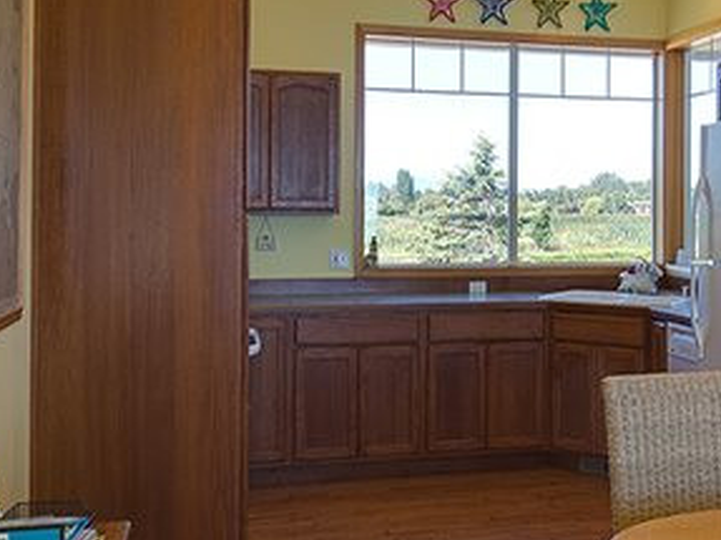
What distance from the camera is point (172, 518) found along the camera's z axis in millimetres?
2710

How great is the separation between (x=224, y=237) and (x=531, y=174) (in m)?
3.20

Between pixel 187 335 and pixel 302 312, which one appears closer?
pixel 187 335

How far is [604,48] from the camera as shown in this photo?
5.50 metres

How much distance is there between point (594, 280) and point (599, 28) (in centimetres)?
156

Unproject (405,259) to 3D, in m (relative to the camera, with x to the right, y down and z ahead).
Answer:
(0.29, -0.07, 5.41)

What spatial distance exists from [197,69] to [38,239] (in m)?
0.64

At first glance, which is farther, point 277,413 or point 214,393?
point 277,413

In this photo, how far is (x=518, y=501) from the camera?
4.49 metres

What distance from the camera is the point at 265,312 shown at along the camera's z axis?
186 inches

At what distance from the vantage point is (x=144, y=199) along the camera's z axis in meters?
2.64

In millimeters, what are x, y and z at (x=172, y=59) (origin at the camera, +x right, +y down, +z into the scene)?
(-524, -606, 2634)

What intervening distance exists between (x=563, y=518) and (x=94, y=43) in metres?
2.92

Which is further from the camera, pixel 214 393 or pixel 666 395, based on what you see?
pixel 214 393

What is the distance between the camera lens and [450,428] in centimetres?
491

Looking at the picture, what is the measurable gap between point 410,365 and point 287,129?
146cm

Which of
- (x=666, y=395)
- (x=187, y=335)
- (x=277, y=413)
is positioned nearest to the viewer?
(x=666, y=395)

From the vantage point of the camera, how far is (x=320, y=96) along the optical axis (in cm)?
509

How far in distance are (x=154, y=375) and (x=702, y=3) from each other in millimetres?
3957

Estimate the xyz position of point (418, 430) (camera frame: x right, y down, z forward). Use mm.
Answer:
(328, 841, 4873)

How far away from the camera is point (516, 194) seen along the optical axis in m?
5.47

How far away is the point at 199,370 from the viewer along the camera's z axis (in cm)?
269

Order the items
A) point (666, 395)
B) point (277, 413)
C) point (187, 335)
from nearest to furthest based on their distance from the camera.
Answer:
point (666, 395)
point (187, 335)
point (277, 413)
